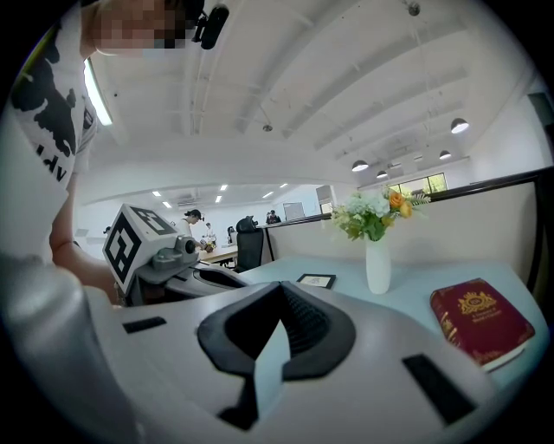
Distance from camera: which is greater, point (230, 216) or point (297, 156)?
point (230, 216)
camera to point (367, 159) distance pls
Use feet.
16 feet
Point (310, 276) or point (320, 129), which one's closer?
point (310, 276)
Tell me the distance between point (310, 276) and point (297, 156). Use feet.
14 feet
Can you tell if point (374, 124) is closer to the camera than point (192, 281)?
no
Any idea how far point (320, 129) is from point (367, 159), in feet?
10 feet
